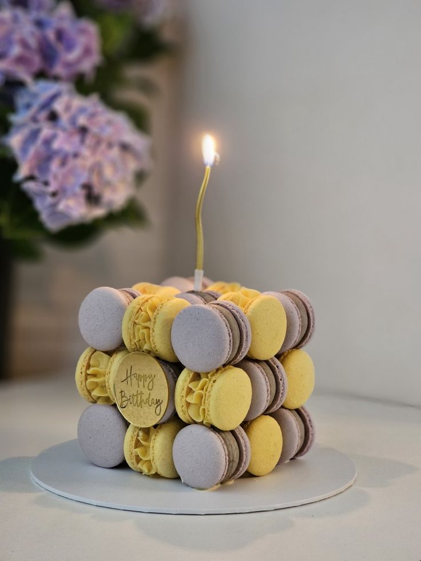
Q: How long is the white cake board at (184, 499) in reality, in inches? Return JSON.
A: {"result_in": 7.9}
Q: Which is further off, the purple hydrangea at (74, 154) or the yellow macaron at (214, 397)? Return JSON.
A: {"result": "purple hydrangea"}
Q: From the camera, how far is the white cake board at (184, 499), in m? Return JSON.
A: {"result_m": 0.691}
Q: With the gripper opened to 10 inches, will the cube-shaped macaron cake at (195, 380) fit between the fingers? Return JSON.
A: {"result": true}
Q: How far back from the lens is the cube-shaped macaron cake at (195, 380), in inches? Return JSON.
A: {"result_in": 28.2}
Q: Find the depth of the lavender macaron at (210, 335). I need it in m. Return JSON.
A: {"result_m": 0.693}
